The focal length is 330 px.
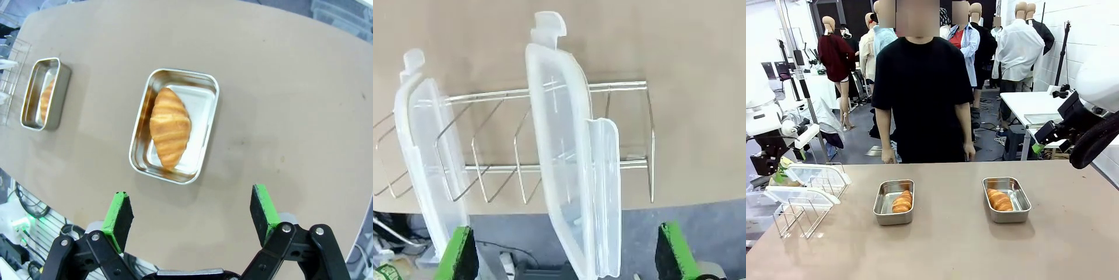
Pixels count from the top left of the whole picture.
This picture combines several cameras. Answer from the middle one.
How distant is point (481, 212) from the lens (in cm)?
43.6

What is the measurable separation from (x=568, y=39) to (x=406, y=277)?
1.828 metres

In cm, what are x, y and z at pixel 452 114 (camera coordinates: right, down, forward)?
(-12.6, -3.0, 38.0)

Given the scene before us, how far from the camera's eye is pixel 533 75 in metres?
0.296

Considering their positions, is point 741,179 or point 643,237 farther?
point 643,237

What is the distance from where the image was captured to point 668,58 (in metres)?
0.311

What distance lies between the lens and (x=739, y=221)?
1353 mm

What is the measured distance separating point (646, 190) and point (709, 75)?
0.492ft

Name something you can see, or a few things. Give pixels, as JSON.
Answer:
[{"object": "wire rack", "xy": [630, 165]}]

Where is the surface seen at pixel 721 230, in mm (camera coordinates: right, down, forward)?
(754, 423, 1392)

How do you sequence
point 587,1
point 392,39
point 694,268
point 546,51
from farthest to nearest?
point 392,39
point 587,1
point 546,51
point 694,268

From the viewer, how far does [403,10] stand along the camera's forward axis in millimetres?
335

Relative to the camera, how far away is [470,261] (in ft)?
0.412

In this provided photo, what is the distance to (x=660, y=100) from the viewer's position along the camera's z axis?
0.332 metres

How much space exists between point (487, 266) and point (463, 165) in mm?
1625

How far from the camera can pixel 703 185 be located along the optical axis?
365 millimetres

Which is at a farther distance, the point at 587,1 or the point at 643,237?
the point at 643,237

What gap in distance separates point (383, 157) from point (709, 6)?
0.452m
